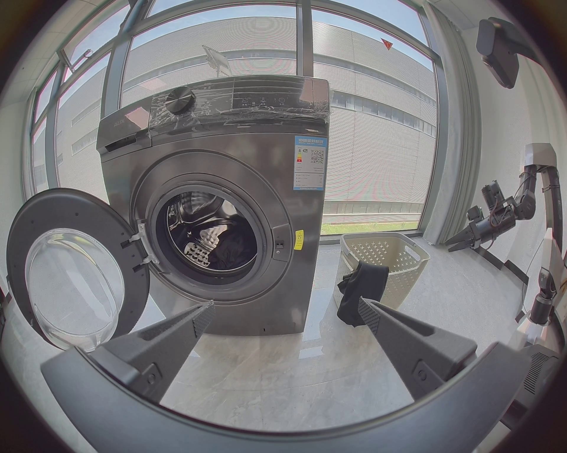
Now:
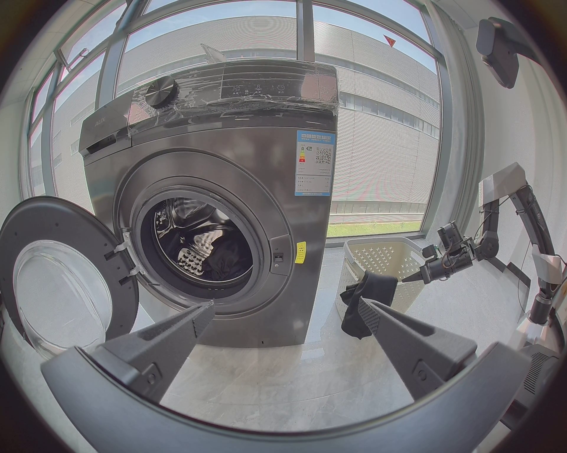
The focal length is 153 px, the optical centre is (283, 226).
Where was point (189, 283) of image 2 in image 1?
[198, 272]
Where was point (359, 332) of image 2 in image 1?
[354, 320]
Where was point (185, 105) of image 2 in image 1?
[201, 113]
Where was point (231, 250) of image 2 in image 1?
[236, 242]
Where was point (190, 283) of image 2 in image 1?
[198, 272]
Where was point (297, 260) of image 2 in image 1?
[295, 247]
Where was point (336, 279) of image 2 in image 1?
[334, 273]
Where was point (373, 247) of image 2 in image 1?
[369, 241]
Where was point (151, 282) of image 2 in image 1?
[162, 271]
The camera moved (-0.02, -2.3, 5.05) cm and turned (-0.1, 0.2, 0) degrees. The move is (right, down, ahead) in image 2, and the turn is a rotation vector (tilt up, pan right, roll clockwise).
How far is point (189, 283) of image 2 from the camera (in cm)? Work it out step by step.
In image 1: (198, 272)
Lens distortion: too large to triangulate
Depth ~ 40.8 cm
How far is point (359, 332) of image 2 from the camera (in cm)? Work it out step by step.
In image 1: (354, 320)
Lens distortion: too large to triangulate
Depth ~ 43.7 cm
